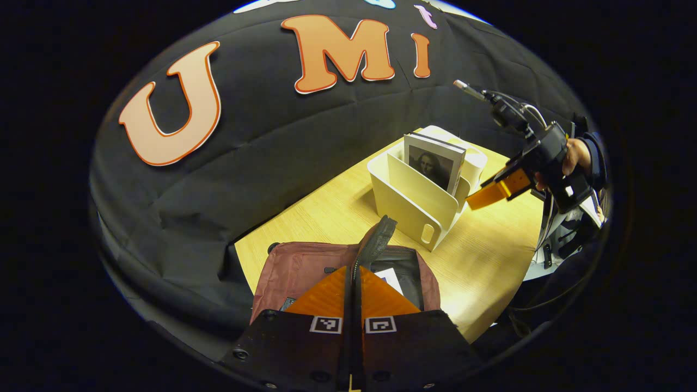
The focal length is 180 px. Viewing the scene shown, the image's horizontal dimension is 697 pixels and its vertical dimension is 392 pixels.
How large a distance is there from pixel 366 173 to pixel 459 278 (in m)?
0.522

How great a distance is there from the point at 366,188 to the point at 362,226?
0.173m

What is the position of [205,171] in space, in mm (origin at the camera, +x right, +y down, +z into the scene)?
(-349, -76, 320)

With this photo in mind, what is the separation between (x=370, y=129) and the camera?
1.956ft

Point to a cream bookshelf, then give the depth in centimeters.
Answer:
(406, 204), 36.6 centimeters

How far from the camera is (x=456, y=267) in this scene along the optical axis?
344 millimetres

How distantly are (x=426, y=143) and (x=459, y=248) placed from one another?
321mm

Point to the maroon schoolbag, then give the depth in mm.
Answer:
[297,269], 329 mm

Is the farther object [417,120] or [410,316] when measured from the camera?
[417,120]

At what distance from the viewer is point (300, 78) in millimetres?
301

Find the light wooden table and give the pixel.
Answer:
[490, 261]

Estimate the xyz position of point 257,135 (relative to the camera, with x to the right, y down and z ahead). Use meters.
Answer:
(-0.215, -0.173, 0.356)

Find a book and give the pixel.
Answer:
(391,279)

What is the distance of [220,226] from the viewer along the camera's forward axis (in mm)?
444

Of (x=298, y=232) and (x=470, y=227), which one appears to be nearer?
(x=470, y=227)

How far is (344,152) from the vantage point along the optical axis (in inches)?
23.57

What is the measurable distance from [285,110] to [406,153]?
33.7cm

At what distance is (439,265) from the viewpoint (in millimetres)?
362

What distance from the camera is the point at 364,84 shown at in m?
0.421

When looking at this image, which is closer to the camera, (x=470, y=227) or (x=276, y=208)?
(x=470, y=227)

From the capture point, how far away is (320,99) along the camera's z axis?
38.3 centimetres
